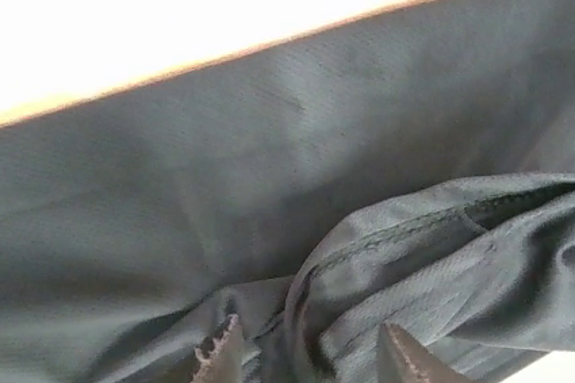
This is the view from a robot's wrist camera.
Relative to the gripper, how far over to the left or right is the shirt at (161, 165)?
1.6 inches left
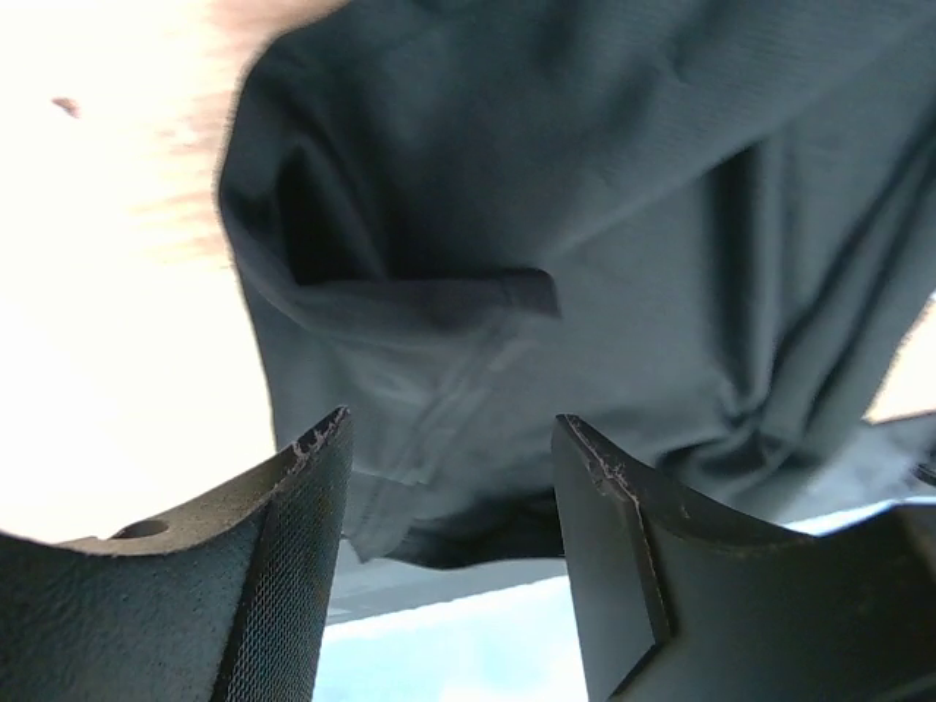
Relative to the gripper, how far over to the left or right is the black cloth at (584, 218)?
1.4 inches right
